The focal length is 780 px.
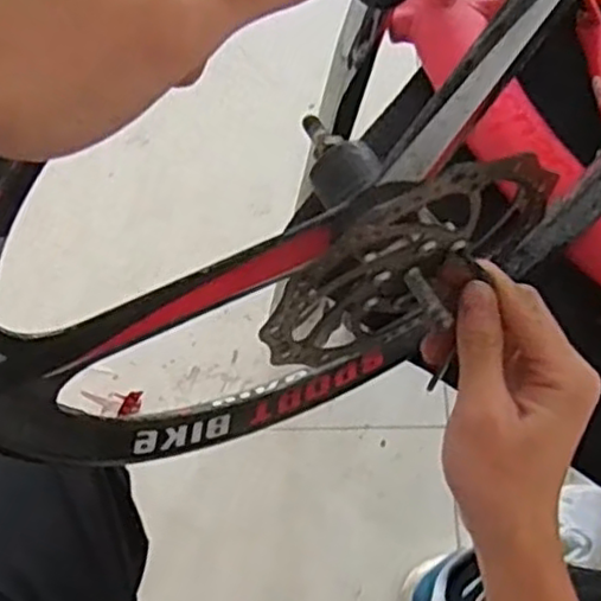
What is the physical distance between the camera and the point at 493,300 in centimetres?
35.6

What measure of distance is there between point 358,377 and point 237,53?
687 mm

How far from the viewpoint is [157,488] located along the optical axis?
0.958 meters

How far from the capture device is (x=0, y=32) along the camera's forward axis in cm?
16.5

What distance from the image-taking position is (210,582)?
902 mm

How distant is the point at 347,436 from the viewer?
0.970 meters

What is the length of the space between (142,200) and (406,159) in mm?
805

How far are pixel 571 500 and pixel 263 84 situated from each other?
0.680 metres

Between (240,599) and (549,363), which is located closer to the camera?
(549,363)

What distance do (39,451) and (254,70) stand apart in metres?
0.824

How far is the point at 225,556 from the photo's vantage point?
0.956m

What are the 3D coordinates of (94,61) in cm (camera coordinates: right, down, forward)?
(-4.5, -5.2, 17.1)

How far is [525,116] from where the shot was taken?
1.861ft

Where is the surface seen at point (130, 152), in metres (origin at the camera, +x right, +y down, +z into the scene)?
(-0.236, -0.206, 1.091)

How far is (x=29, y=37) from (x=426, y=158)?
20.9 centimetres

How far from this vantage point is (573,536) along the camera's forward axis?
0.875 meters

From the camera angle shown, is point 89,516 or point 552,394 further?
point 89,516

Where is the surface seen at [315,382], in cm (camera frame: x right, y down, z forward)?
(1.1, 5.7, 54.5)

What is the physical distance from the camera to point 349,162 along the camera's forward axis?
373 millimetres

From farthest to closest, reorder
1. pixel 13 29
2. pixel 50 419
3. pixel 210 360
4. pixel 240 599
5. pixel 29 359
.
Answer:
pixel 210 360
pixel 240 599
pixel 50 419
pixel 29 359
pixel 13 29

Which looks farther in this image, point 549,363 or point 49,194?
point 49,194

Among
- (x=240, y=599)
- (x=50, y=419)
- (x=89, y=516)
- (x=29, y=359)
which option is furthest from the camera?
(x=240, y=599)

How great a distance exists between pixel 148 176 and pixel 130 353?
10.06 inches
